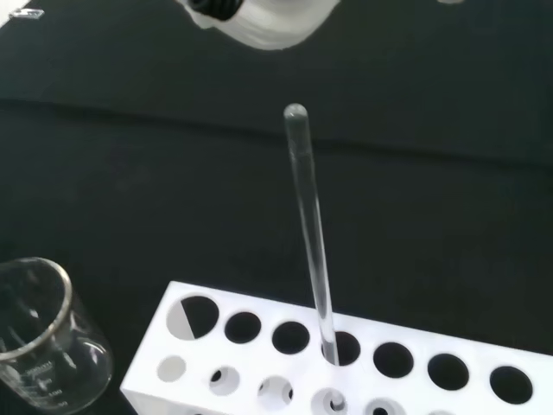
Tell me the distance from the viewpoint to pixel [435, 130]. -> 52.8 centimetres
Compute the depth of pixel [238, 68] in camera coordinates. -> 62.1 centimetres
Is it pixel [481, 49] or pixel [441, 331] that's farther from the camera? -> pixel [481, 49]
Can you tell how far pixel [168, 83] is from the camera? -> 61.0 centimetres
